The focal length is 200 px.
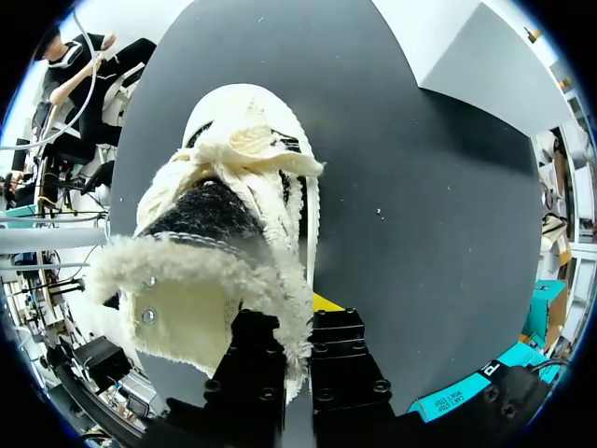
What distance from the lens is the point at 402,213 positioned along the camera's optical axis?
0.15 meters

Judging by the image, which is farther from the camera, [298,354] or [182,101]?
[182,101]

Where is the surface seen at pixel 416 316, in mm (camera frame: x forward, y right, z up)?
(149, 112, -91)

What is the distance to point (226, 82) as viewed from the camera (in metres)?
0.16

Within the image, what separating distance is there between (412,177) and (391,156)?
27 millimetres

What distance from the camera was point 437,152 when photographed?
14.8 centimetres

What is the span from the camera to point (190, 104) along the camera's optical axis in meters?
0.16

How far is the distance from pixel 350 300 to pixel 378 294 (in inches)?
0.99

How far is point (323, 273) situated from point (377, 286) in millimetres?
49

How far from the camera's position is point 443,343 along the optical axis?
0.478 feet

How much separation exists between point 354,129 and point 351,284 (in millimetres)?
131

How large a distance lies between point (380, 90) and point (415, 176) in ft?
0.30

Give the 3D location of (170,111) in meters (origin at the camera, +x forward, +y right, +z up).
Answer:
(0.162, -0.148, 0.126)

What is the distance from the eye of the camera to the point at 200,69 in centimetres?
16.1

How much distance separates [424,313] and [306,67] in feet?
0.89

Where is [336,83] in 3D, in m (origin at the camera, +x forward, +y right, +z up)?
(0.153, 0.035, 0.132)

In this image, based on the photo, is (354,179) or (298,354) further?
(354,179)

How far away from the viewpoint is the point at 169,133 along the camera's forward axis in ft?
0.53

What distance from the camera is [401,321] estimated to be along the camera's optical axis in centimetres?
15.0

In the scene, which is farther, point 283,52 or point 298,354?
point 283,52

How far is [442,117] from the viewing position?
0.482 ft
